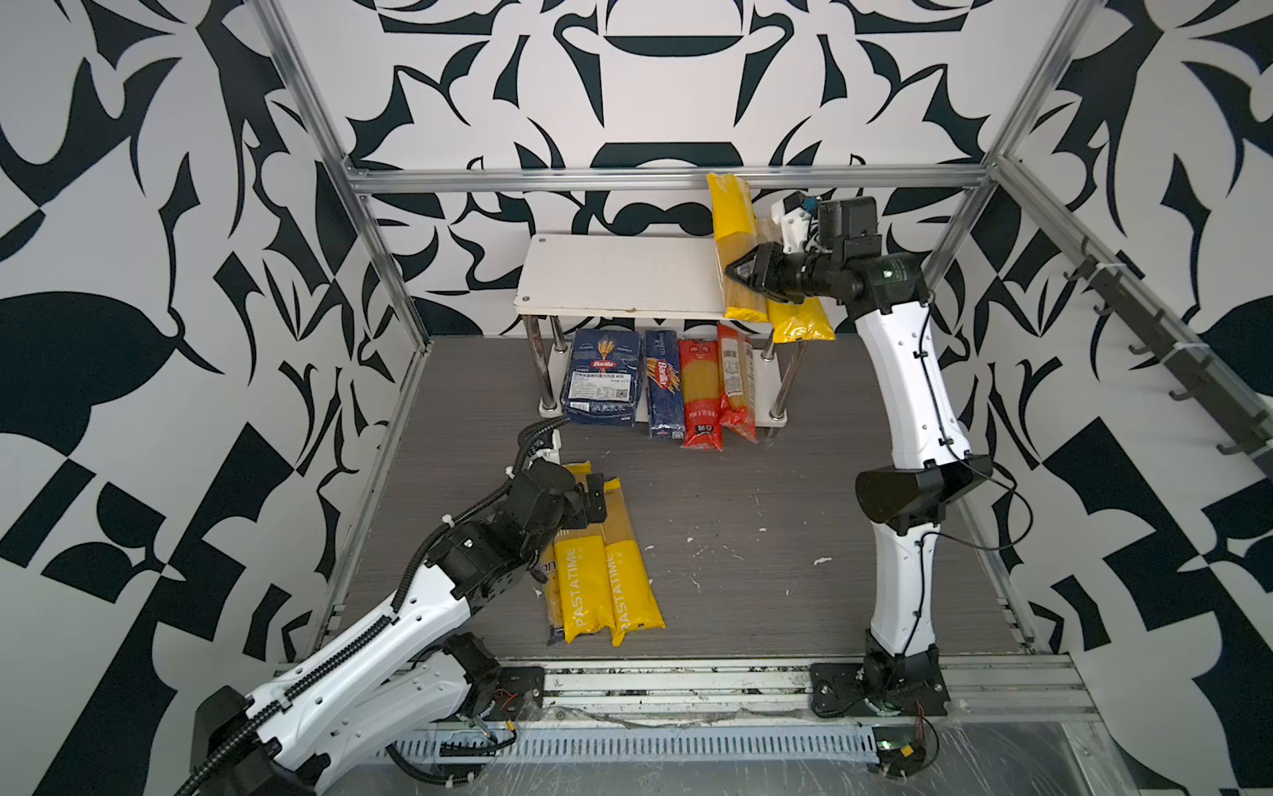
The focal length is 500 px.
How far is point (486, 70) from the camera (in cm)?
82.1
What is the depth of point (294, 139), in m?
0.837
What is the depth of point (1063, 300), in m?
0.797
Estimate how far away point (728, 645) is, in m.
0.798
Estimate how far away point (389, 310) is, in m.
1.151
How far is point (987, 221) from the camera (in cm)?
98.7
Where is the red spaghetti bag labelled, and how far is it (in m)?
(735, 356), 1.052 m
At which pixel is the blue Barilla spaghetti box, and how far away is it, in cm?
(662, 353), 106.6 cm
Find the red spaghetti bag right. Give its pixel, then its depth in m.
(701, 391), 1.016 m
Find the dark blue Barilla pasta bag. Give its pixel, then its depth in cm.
(601, 366), 99.7 cm
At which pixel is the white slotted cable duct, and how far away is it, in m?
(509, 744), 0.709 m
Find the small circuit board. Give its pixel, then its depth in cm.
(900, 749), 71.0 cm
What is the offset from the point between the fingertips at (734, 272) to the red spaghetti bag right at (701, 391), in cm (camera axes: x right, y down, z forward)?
-2.4, 18.6, 23.0
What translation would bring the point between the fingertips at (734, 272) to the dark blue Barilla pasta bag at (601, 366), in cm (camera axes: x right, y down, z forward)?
-22.4, 13.7, 21.0
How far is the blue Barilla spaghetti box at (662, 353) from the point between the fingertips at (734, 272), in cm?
31.5
